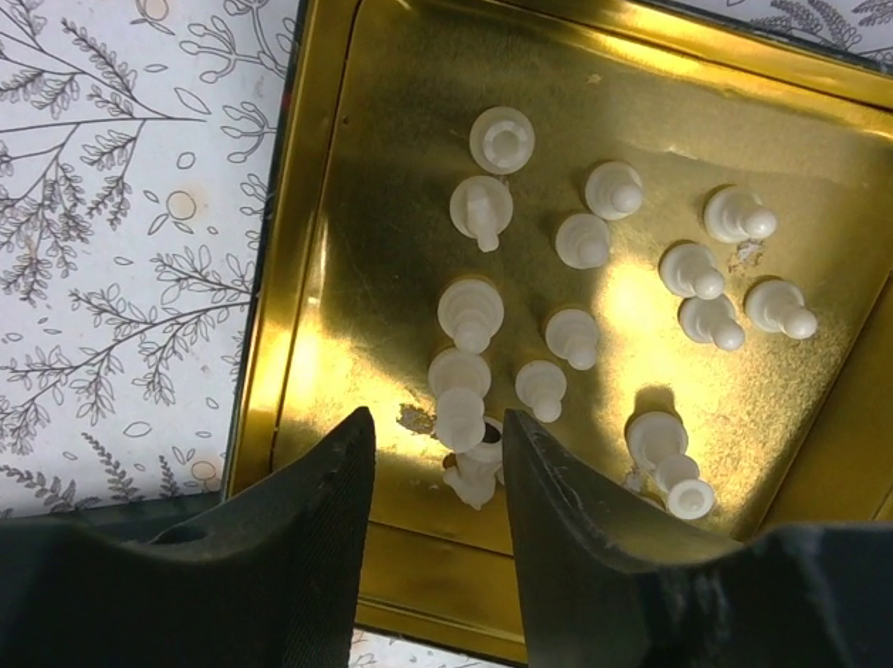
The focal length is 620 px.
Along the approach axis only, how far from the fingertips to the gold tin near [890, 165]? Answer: 6.6cm
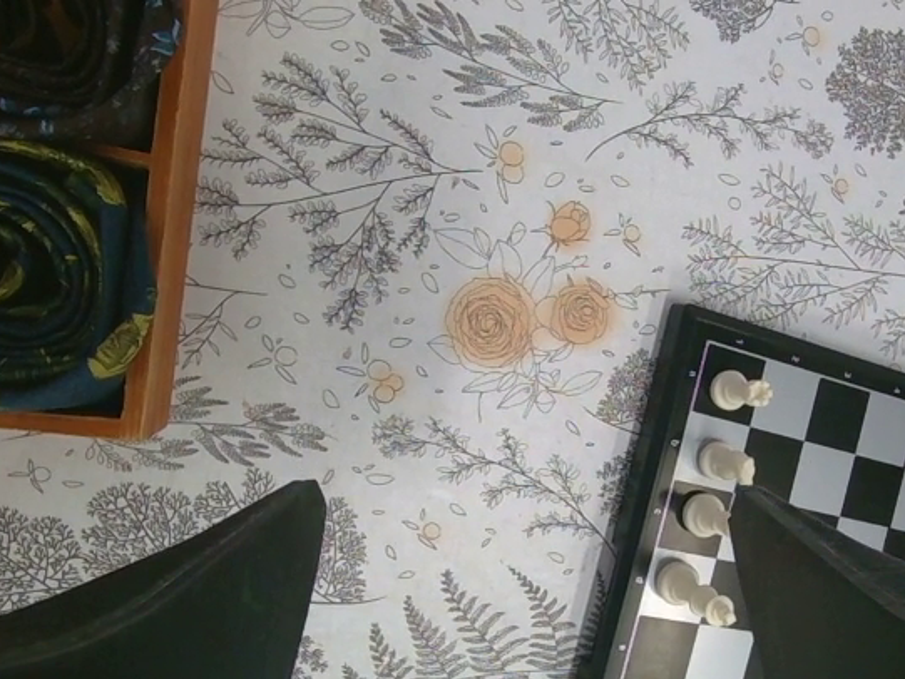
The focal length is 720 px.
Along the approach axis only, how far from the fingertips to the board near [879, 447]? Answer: 13.3cm
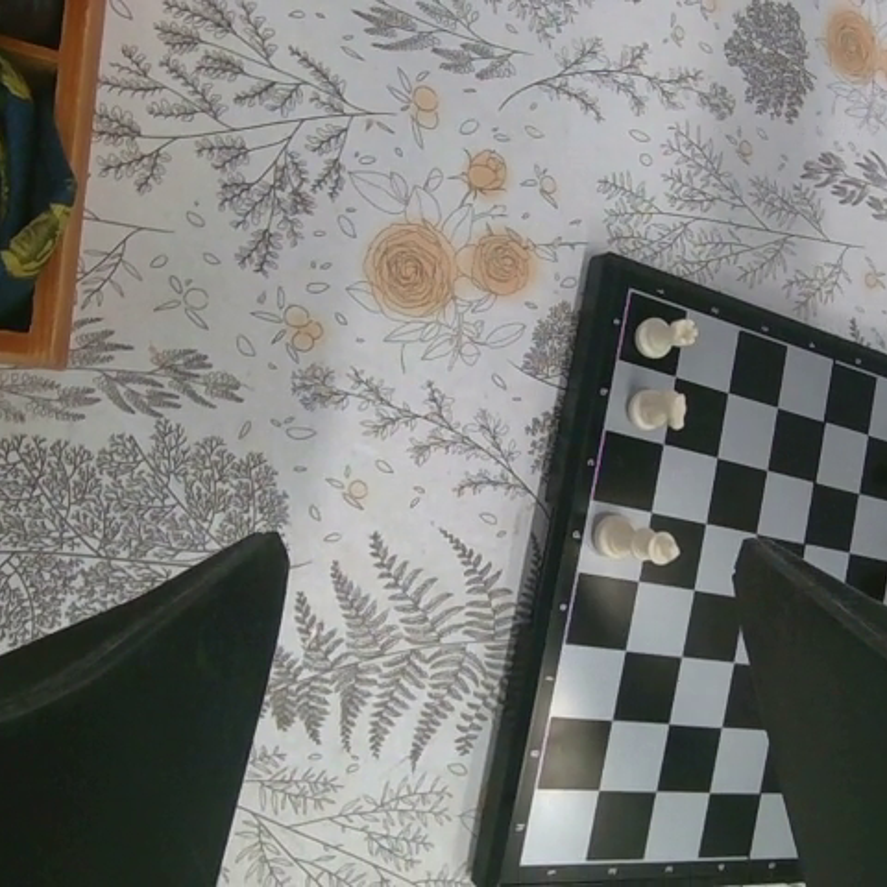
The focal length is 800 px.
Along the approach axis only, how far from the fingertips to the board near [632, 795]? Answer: 3.1cm
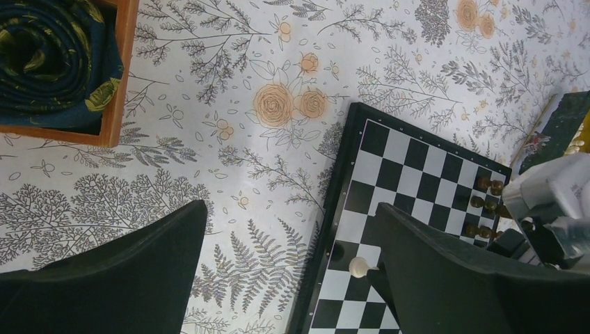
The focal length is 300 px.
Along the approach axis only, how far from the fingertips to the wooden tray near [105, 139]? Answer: 5.1cm
